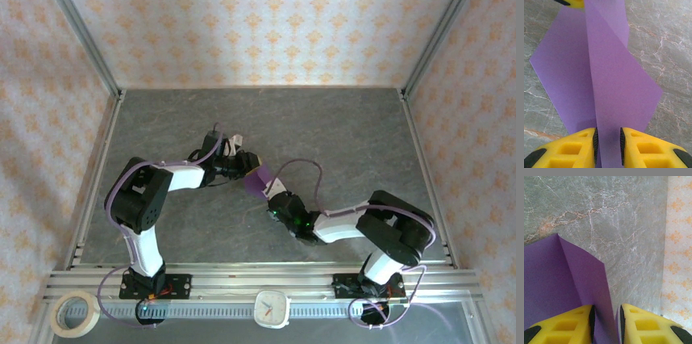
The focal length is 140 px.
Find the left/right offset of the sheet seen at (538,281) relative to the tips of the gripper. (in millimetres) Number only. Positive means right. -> -57
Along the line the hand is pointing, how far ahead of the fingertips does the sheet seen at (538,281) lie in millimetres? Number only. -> 23
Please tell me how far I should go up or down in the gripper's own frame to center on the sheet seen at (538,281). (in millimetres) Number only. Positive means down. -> -8
